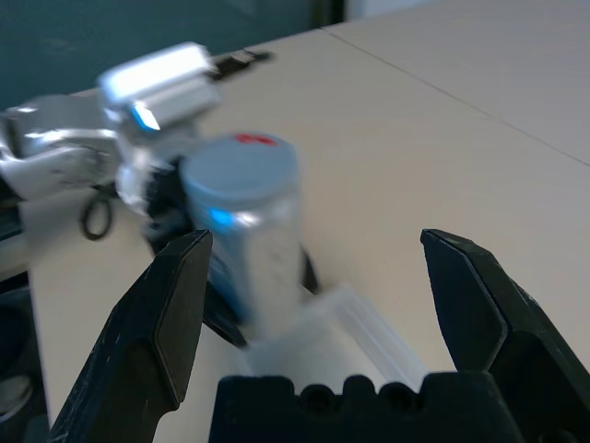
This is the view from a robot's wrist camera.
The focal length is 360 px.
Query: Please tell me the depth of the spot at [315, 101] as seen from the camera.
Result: The camera is 601 mm from the spot at [315, 101].
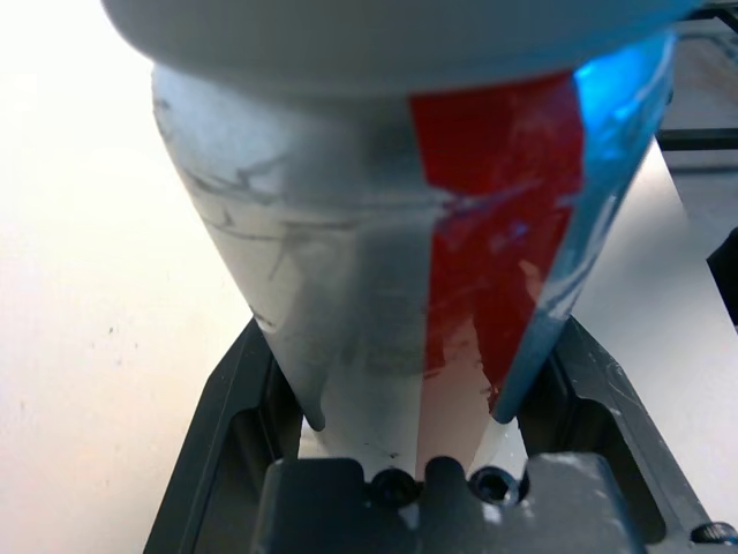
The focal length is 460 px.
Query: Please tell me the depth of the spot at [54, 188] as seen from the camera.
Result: The camera is 323 mm from the spot at [54, 188].
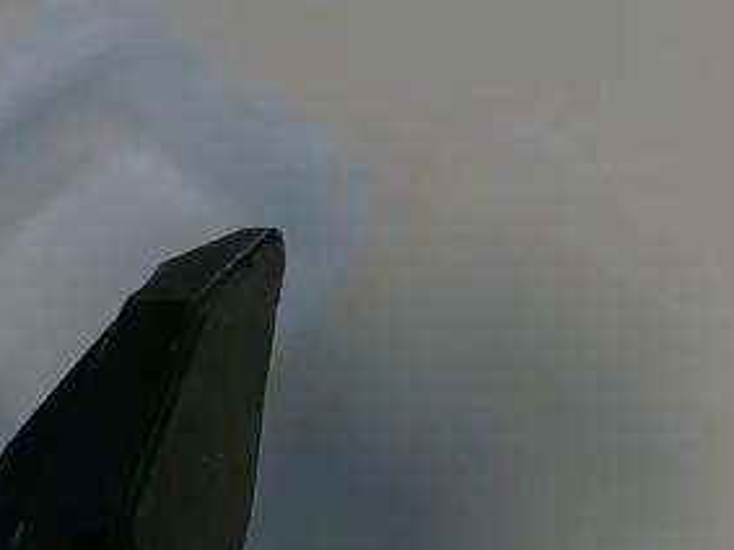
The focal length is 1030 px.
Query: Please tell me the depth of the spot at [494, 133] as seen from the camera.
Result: The camera is 299 mm from the spot at [494, 133].
